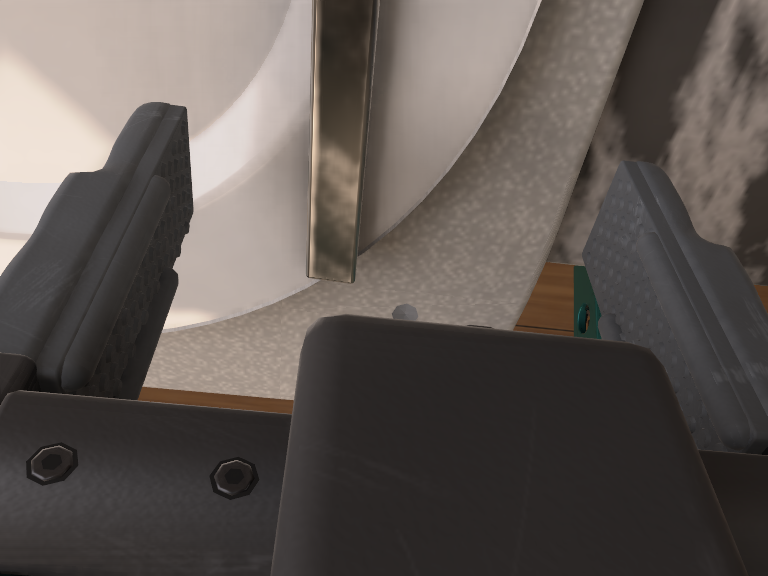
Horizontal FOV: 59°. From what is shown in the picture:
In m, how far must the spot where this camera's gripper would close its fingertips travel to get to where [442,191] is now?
0.05

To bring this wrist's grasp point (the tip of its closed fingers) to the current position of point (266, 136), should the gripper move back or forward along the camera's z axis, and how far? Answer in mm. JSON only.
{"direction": "forward", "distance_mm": 25}

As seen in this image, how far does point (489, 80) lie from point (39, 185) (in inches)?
5.22

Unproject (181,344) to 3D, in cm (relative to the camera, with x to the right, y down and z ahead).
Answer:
(-8.0, 2.2, 26.8)

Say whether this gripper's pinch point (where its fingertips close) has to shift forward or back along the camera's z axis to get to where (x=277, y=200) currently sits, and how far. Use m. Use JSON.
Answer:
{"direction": "forward", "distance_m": 0.036}

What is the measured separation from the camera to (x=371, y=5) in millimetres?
148

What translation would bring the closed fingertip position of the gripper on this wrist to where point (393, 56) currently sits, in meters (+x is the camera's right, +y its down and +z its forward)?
(-0.001, -0.033, 0.008)

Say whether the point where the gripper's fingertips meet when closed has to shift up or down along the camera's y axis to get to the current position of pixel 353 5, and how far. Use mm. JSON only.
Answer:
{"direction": "up", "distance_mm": 38}

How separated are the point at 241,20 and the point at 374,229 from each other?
0.07 m

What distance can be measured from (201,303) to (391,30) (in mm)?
107

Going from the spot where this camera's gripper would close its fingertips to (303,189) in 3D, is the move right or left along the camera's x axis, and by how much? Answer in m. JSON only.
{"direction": "left", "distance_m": 0.026}

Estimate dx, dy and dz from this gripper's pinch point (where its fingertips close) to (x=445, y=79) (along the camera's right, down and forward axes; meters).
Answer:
(0.011, -0.028, 0.011)

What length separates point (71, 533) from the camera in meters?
0.06

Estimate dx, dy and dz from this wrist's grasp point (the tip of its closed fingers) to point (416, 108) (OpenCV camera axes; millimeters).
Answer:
(5, -22, 16)

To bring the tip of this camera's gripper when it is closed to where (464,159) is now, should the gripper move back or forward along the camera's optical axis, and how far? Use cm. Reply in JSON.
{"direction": "forward", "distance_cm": 4.2}

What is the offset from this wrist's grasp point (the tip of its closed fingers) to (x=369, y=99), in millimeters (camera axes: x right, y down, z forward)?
(-7, -22, 7)

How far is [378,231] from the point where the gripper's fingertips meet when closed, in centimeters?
4.3

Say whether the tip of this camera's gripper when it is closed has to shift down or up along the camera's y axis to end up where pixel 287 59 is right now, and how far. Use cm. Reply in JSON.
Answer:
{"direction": "up", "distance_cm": 3.4}

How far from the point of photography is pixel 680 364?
11.6 cm

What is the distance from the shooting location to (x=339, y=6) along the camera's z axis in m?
0.15
